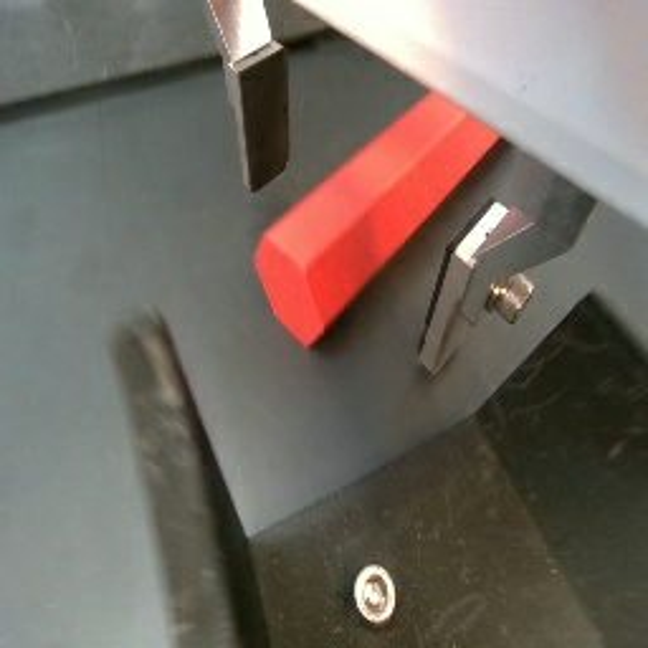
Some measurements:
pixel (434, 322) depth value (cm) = 12.0
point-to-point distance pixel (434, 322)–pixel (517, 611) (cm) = 5.9
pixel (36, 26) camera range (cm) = 20.7
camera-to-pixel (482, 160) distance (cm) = 19.0
